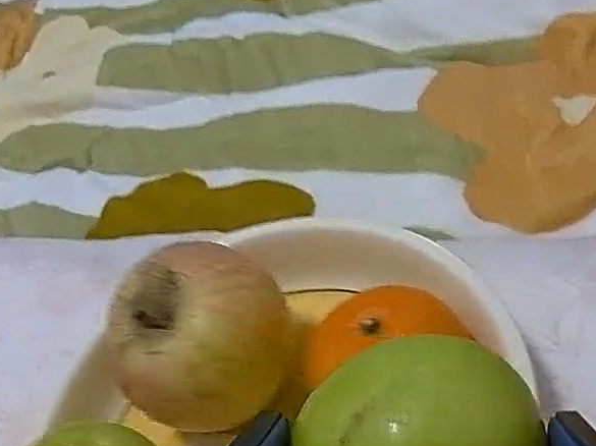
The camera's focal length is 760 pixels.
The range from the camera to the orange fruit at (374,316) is ten inches.
